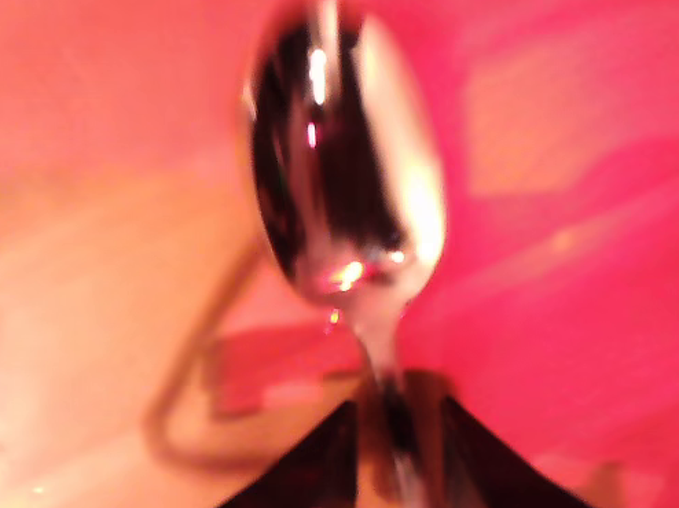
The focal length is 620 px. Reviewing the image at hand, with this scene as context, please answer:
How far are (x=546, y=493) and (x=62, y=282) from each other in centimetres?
11.6

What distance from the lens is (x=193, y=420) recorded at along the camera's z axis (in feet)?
0.494

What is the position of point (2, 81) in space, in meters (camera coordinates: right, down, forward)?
(-0.076, -0.039, 0.149)

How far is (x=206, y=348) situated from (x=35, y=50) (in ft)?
0.255

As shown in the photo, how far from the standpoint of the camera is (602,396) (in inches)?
5.87

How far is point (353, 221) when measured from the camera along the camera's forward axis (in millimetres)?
131

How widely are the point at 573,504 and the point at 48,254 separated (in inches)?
4.90

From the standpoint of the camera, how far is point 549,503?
0.084 meters

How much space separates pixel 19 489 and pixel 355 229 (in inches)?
4.03

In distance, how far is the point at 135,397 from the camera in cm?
15.0

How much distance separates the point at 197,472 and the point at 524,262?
0.094 metres

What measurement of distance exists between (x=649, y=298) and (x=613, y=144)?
0.127ft

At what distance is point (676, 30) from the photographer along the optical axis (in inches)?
5.79

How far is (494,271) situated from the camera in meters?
0.148

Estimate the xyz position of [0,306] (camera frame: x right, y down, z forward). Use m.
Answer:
(-0.078, 0.013, 0.150)

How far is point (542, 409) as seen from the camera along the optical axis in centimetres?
14.9

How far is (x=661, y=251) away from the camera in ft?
0.485

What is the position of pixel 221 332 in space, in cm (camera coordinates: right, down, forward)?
(-2.8, 1.9, 15.0)
